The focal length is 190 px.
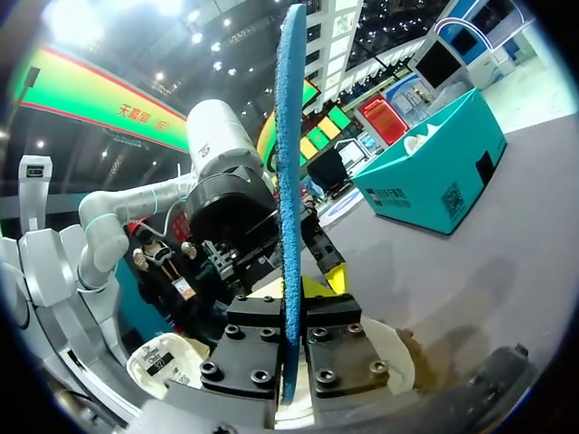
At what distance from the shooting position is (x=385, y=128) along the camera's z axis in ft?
21.047

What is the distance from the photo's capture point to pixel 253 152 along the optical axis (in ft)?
0.780

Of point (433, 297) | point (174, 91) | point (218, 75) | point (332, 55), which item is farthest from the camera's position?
point (332, 55)

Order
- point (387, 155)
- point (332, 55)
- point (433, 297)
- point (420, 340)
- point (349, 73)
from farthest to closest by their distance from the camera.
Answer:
point (349, 73)
point (332, 55)
point (387, 155)
point (433, 297)
point (420, 340)

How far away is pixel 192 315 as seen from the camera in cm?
110.4

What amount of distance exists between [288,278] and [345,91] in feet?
31.821

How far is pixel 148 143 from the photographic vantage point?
4.452 metres

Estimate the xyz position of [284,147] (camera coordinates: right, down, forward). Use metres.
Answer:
(-0.003, -0.020, 0.061)

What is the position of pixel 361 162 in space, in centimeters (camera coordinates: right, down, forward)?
(276.0, -186.1, 732.3)

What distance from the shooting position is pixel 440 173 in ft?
0.704

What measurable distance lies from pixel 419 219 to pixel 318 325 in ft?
1.043

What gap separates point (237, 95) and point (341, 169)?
15.171ft

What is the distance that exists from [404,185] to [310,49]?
783.8 centimetres

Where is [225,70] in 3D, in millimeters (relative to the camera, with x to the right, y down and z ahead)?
(-2163, -4375, 4700)

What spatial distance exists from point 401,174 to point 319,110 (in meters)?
8.455

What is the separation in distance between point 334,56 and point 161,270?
881.4cm

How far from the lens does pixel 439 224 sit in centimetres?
23.9

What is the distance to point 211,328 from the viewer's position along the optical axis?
116.8 cm

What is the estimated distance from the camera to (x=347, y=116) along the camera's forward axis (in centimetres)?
743.2

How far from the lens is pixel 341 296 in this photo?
0.084 metres

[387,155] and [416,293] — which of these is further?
[387,155]

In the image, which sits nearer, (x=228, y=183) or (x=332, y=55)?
(x=228, y=183)

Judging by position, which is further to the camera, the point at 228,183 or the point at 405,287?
the point at 405,287
